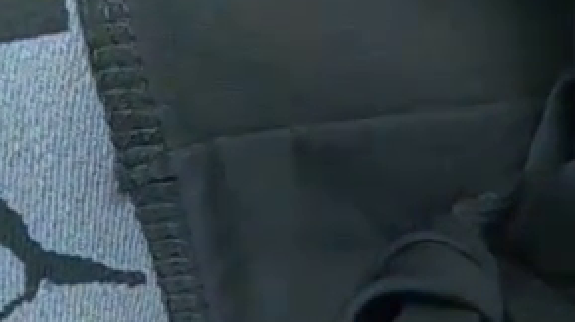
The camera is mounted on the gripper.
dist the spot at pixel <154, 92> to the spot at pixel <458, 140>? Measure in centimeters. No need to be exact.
Around 5 centimeters.
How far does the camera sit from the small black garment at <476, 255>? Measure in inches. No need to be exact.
I'd say 4 inches.
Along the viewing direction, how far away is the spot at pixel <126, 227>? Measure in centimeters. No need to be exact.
Its depth is about 11 centimeters.
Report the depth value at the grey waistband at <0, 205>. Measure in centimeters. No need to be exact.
The depth is 12 centimeters.
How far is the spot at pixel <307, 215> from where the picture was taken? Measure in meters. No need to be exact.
The camera is 0.11 meters from the spot at pixel <307, 215>.
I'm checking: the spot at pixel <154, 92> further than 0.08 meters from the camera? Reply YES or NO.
YES
